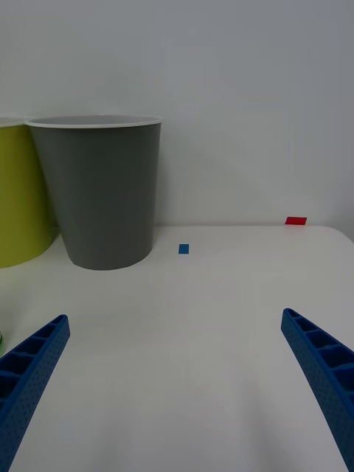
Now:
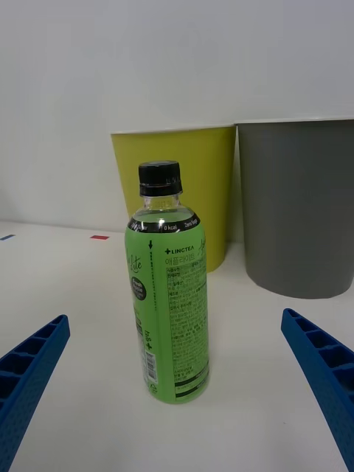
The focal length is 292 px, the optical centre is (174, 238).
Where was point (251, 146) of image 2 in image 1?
[39, 146]
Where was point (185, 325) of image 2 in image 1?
out of view
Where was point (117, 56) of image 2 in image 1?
out of view
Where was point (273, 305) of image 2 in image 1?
[81, 281]
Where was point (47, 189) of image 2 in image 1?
out of view
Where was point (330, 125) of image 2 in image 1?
[89, 132]
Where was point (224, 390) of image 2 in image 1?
hidden
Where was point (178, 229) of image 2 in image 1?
out of view
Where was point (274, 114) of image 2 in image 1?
[80, 109]
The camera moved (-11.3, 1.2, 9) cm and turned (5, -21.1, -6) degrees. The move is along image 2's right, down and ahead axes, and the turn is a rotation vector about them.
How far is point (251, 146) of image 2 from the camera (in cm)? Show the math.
In image 1: (39, 146)
Lens distortion: small
With the camera's turn undone = (39, 146) rotated by (-5, 21.1, 6) degrees = (164, 173)
Parallax in x = 164 − 251 = -87 px
Pixels from centre = 164 − 174 = -10 px
Depth = (focal length × move right − pixels from centre × move ahead) / parallax = (292 × (-11.3) − (-10) × 9) / (-87) = (-3299.6 − (-90)) / (-87) = -3209.6 / (-87) = 36.9 cm
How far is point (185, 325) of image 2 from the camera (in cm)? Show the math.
In image 1: out of view, so can't triangulate
Estimated depth ≈ 22.6 cm
